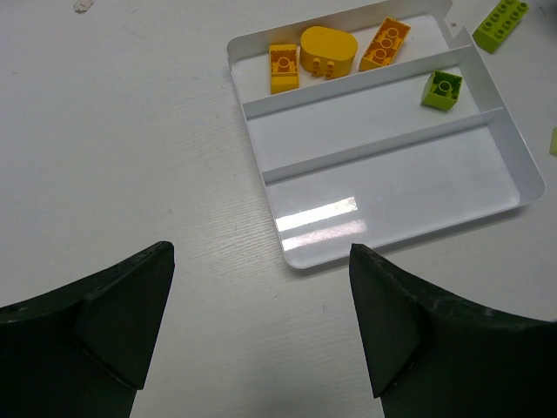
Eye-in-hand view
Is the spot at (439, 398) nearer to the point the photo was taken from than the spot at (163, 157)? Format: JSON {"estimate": true}
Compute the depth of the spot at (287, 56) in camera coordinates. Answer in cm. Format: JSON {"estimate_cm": 39}
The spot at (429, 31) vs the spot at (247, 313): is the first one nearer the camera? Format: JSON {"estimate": false}
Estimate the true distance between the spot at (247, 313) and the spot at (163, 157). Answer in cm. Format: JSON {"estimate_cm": 19}
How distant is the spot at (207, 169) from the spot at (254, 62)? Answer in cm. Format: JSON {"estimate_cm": 14}
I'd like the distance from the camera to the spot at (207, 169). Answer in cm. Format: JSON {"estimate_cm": 38}
